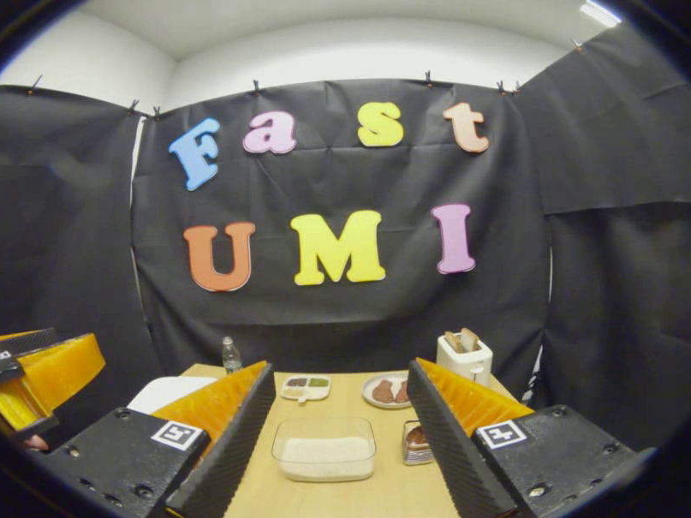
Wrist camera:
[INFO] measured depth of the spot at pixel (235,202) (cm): 108
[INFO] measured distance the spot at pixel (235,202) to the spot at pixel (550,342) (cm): 159
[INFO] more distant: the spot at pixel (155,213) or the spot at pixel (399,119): spot at pixel (399,119)
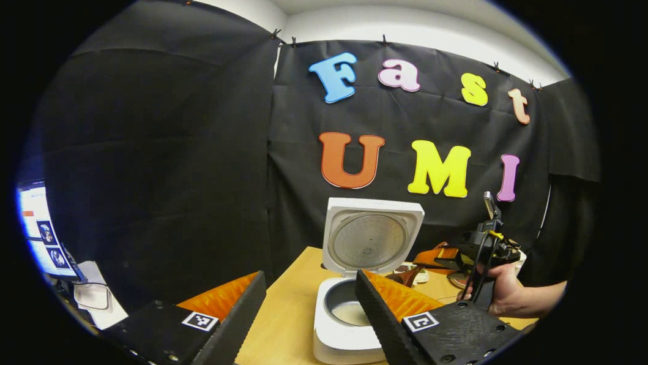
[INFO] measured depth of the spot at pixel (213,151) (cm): 68
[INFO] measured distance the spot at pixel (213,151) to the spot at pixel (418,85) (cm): 105
